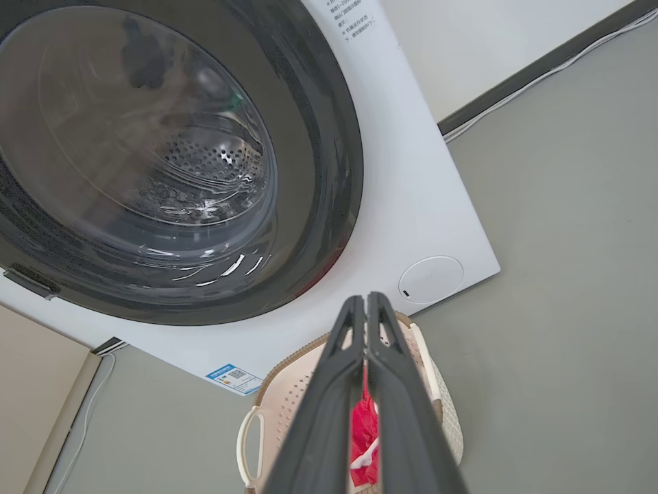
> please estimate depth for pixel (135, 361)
Roughly 126.5 cm
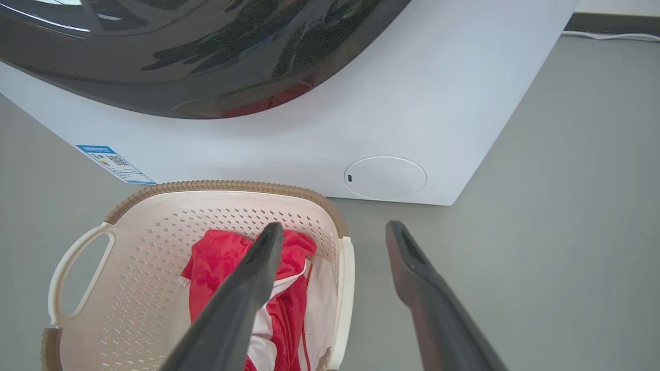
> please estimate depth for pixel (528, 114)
Roughly 48.1 cm
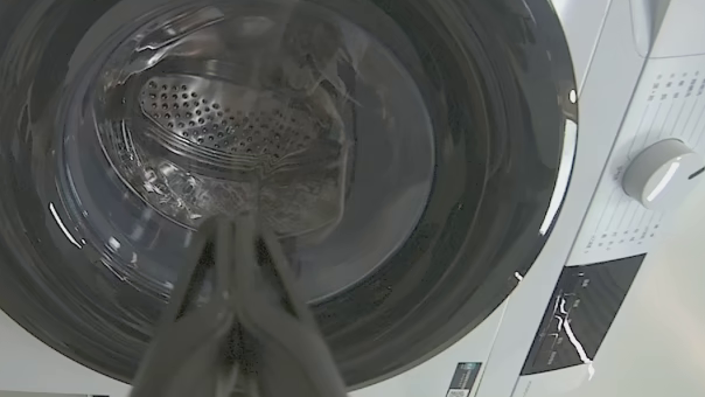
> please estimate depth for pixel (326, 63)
Roughly 42.5 cm
